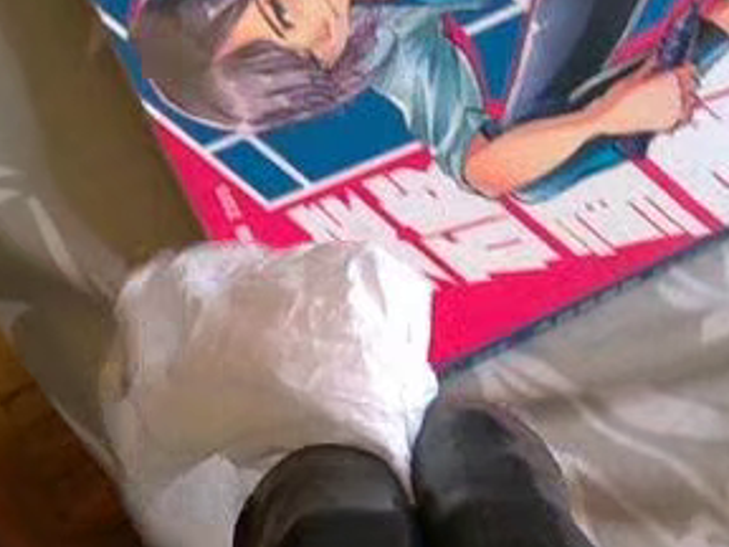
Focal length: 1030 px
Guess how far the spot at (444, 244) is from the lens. Approx. 23.4 cm.
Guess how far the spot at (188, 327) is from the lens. Approx. 10.3 cm.
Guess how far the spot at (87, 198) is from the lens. Approx. 25.2 cm.
